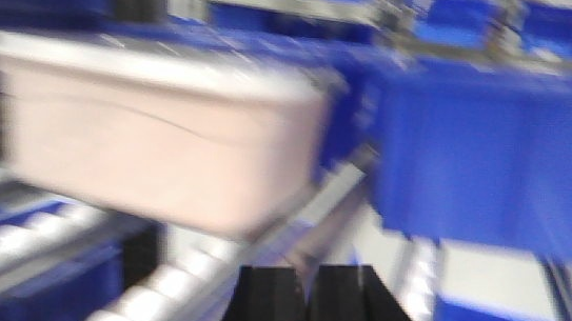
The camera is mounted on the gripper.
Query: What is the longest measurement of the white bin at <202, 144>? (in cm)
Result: My estimate is 30.2 centimetres.
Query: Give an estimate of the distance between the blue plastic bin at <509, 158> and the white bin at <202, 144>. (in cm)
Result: 26.7 centimetres
